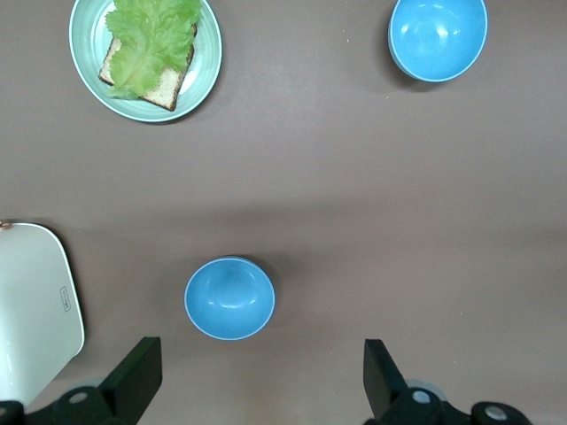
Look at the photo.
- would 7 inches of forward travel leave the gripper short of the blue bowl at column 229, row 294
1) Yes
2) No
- 1
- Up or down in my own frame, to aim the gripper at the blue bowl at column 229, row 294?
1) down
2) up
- 1
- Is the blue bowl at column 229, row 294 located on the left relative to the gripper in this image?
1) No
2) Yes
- 2
